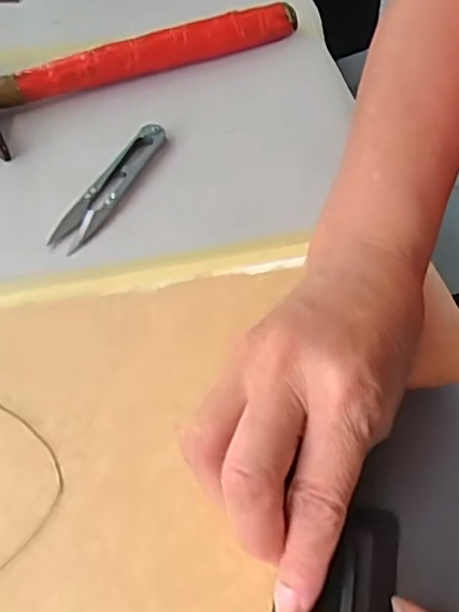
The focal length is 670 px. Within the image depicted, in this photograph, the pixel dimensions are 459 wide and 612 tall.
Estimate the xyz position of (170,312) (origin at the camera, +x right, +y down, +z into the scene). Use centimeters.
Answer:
(-2.9, 0.3, 34.0)

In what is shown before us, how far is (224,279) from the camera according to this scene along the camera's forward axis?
349 mm

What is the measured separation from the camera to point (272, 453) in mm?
234

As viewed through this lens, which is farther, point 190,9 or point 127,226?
point 190,9

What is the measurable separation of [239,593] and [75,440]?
0.10 meters

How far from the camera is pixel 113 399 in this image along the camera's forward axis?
1.034 ft

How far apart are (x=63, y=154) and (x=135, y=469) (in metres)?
0.21

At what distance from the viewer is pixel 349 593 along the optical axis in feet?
0.84

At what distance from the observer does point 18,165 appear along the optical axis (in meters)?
0.41

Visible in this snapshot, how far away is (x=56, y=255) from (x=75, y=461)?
4.63 inches

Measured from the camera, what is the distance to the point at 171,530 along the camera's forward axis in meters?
0.28

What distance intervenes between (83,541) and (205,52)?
0.33 m

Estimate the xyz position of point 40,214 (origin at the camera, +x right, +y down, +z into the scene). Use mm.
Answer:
(-106, -52, 383)

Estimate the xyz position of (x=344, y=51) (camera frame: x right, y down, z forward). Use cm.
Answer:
(27.5, -61.2, 154.5)

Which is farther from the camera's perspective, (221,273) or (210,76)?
(210,76)

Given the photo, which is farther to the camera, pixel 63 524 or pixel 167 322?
pixel 167 322

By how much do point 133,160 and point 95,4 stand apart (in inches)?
9.75

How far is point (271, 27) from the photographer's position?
470 millimetres

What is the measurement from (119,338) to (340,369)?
135 mm

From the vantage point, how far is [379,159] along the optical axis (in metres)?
0.31

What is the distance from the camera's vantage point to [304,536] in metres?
0.24

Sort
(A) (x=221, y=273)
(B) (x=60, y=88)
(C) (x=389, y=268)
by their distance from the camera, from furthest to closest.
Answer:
1. (B) (x=60, y=88)
2. (A) (x=221, y=273)
3. (C) (x=389, y=268)

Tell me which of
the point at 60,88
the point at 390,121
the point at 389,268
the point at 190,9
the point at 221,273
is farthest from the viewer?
the point at 190,9
